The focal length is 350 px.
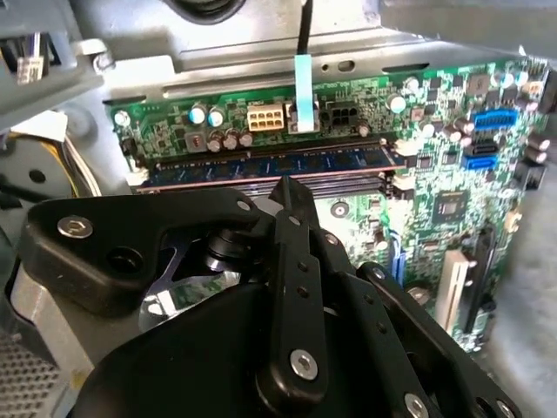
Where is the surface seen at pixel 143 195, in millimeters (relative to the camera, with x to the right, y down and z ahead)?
(-35, -3, 90)

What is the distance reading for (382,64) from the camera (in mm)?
187

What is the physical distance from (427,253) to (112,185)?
0.22 meters

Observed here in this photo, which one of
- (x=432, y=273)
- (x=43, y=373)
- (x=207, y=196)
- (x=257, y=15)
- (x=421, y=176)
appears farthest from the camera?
(x=432, y=273)

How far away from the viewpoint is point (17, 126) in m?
0.16

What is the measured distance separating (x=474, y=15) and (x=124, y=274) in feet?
0.37

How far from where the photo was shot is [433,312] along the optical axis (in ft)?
0.89

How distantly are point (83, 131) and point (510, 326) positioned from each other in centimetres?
32.4

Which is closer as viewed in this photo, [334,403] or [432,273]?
[334,403]

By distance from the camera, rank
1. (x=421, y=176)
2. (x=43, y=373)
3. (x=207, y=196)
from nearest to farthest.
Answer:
(x=207, y=196), (x=43, y=373), (x=421, y=176)

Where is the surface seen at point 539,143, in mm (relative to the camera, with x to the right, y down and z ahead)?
(148, -37, 193)

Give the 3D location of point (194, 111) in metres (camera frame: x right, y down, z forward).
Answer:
(-0.044, -0.051, 0.180)

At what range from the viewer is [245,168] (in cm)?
18.0

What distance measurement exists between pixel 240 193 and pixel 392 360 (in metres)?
0.07

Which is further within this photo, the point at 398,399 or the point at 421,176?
the point at 421,176

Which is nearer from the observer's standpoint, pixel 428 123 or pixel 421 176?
pixel 428 123

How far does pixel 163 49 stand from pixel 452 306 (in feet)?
0.84

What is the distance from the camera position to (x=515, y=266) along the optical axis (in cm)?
24.2

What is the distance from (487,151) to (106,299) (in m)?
0.21

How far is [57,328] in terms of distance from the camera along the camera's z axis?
0.06 m

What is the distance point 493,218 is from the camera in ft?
0.75

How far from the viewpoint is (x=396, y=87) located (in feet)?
0.60

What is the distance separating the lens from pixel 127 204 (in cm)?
8.4
